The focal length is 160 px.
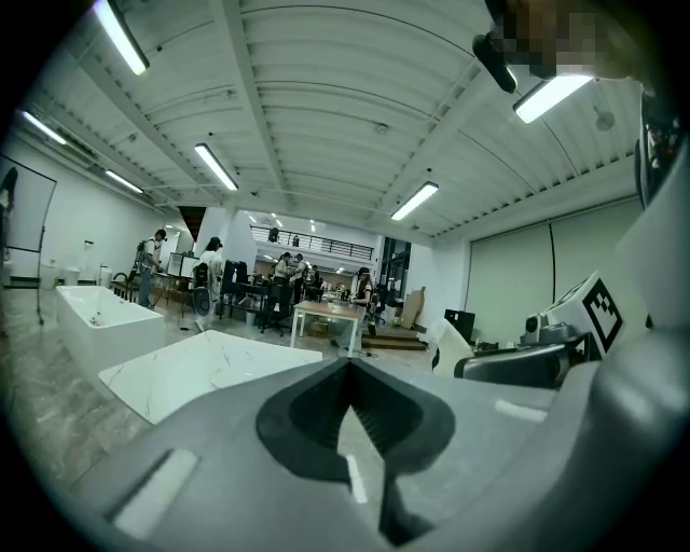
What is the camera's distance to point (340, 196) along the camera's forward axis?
299.7cm

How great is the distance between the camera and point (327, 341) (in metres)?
3.104

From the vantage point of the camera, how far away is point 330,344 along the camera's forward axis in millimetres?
2978

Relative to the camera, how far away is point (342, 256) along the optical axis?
15.922ft

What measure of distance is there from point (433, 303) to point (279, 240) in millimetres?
4736

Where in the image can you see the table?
[201, 366]

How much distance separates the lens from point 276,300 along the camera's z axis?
290.8 cm

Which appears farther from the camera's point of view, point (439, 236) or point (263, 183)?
point (439, 236)

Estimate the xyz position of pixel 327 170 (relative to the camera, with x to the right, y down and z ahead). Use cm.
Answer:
(-30.5, -164.8, 226.6)

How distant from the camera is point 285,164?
216.8cm

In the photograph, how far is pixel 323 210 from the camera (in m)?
3.587

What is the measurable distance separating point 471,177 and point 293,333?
3.365 meters

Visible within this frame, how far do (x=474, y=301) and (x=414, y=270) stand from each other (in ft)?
7.073

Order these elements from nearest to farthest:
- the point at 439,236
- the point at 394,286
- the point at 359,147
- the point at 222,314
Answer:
the point at 359,147 → the point at 222,314 → the point at 439,236 → the point at 394,286

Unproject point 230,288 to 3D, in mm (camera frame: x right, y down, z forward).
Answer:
(-2495, 261, 3040)

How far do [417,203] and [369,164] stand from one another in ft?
2.903

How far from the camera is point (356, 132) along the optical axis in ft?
4.853
